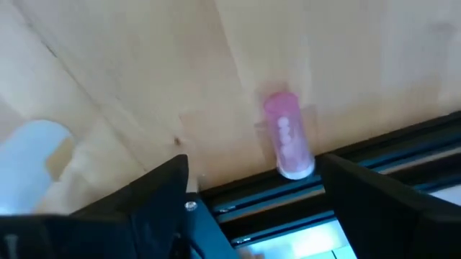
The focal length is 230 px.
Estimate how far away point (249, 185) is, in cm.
20.4
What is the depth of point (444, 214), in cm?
5.7
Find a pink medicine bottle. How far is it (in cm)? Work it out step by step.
Pixel: (289, 142)
Endpoints: (271, 140), (304, 131)
Apparent size = √((304 - 271)² + (140 - 131)²) = 34 px
True size ≈ 2.7 cm
Distance from the camera = focal length × true size / apparent size = 230 × 2.7 / 34 = 18.3 cm
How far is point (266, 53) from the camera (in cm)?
14.7
